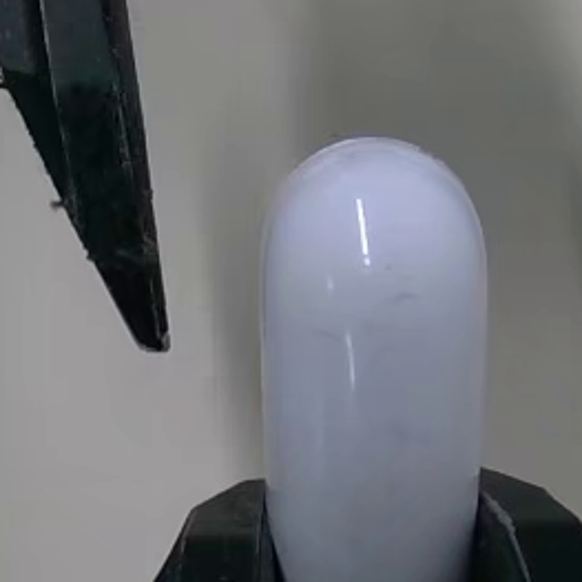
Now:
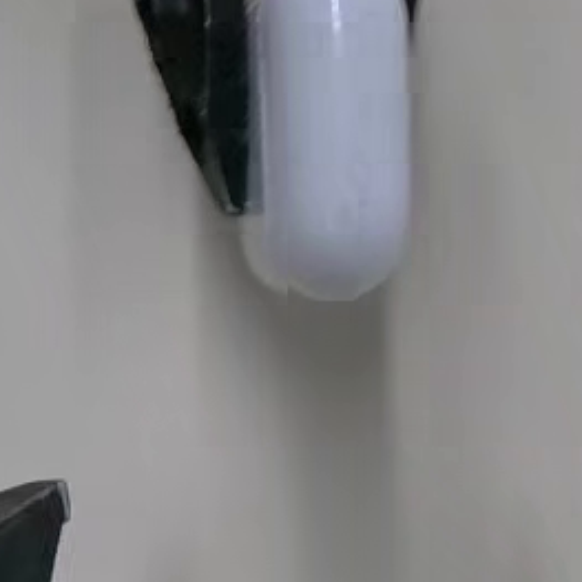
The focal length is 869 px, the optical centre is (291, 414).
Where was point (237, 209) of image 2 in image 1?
moved
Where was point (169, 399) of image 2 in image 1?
hidden
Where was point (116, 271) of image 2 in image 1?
[197, 414]
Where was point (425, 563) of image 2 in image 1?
out of view
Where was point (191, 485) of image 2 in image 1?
out of view
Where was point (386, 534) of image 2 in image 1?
out of view
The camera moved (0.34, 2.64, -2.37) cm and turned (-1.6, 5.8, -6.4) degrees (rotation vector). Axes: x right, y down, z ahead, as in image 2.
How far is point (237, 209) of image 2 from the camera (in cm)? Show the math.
Same point in image 1: it moved, so can't triangulate
Depth by eye ~ 13.4 cm
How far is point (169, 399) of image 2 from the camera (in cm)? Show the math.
Same point in image 1: hidden, so can't triangulate
Depth by eye ~ 20.5 cm
